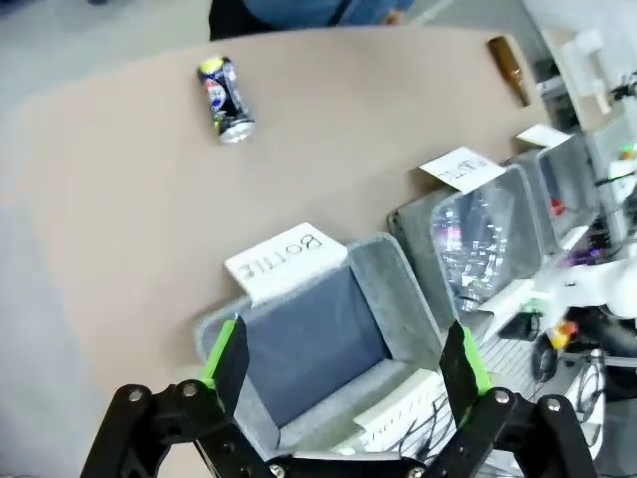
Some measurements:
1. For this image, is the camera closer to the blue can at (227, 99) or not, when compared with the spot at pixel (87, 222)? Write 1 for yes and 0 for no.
0
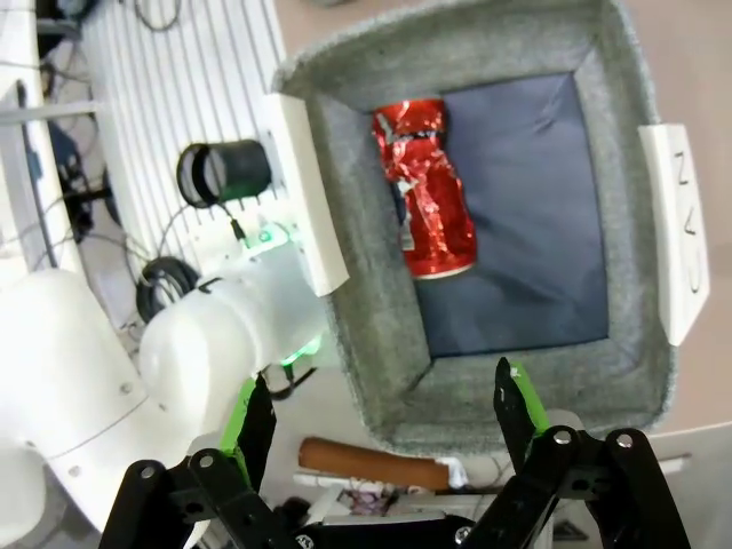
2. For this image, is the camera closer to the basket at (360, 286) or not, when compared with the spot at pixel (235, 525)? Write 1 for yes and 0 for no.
0
